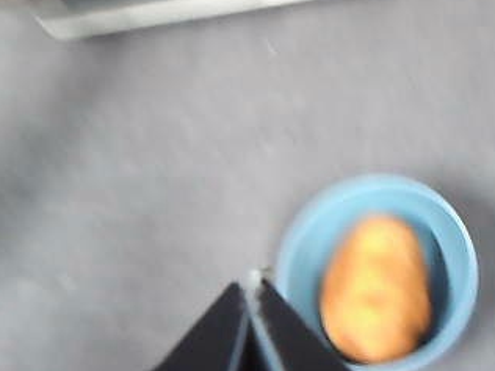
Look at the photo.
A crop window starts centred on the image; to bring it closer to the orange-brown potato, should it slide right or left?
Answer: Right.
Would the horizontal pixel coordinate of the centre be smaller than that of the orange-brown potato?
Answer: Yes.
